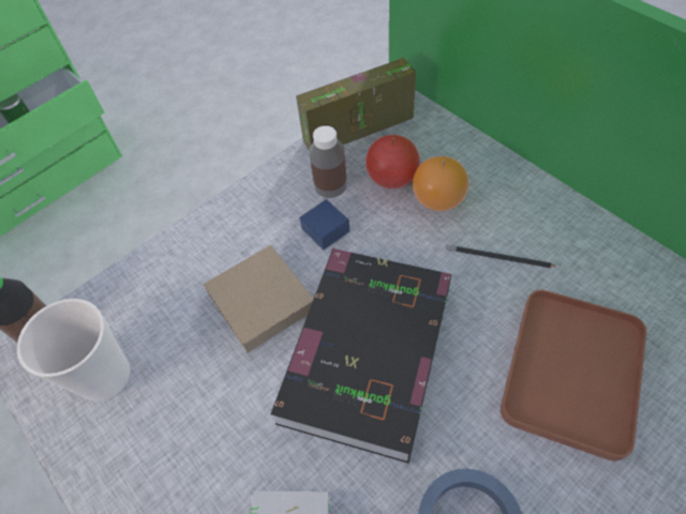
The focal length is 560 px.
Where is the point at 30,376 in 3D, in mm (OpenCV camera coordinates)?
(-379, 145, 679)

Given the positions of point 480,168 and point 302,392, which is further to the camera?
point 480,168

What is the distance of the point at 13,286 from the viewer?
621 mm

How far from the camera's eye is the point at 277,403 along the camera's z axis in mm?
605

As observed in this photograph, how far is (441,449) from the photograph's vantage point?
60.3cm

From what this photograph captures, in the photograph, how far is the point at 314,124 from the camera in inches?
31.77

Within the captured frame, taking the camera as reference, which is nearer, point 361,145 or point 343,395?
point 343,395

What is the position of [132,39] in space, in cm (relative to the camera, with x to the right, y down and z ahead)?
(-94.6, -98.0, 251.6)

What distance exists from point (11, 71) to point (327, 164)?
1356 mm

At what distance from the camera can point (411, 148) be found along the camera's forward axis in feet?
2.514

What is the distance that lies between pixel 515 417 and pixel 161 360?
1.372 feet

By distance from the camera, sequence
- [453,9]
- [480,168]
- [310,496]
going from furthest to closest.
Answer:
[480,168]
[453,9]
[310,496]

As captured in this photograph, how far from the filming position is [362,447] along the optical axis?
604 millimetres

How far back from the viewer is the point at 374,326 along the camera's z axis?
2.133 feet

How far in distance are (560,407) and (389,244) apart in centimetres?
29.0

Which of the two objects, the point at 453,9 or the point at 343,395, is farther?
the point at 453,9

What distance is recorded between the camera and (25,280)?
5.947 feet

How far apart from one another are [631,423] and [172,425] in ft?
1.655

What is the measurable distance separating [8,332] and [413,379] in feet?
1.521

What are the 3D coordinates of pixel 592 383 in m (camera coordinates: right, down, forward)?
(0.281, 0.143, 0.630)

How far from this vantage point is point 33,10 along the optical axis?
5.186 feet

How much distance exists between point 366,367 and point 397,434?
3.15 inches

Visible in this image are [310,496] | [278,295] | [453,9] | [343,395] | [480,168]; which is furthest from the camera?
[480,168]
